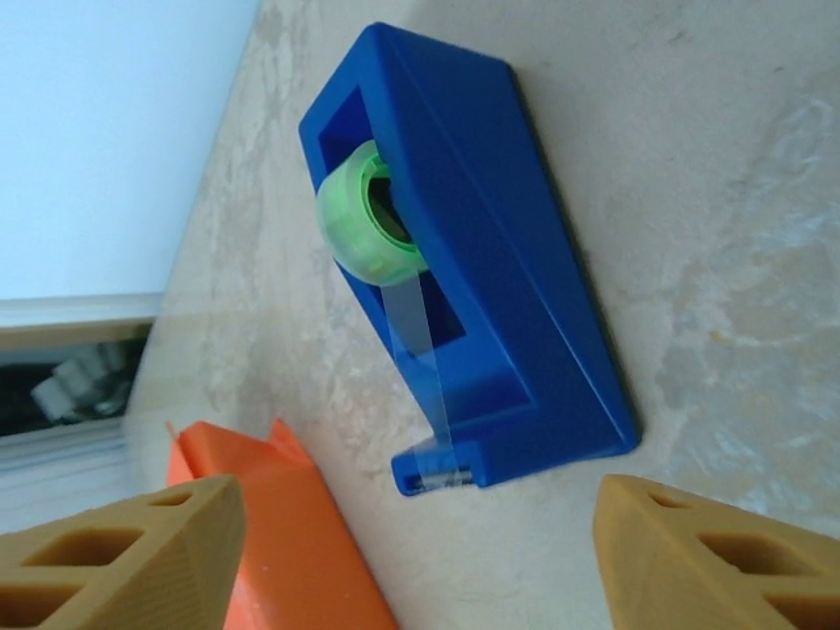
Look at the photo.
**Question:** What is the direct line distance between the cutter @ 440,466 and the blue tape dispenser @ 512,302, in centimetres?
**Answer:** About 5.3 cm, straight-line.

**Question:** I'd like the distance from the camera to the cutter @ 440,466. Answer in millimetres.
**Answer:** 148 mm from the camera.

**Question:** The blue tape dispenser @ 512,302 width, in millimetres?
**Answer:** Around 79 mm, I'd say.

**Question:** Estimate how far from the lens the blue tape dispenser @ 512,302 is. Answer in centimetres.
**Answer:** About 15.6 cm.

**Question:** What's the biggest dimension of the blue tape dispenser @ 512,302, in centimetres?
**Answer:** Around 14.1 cm, longest side.

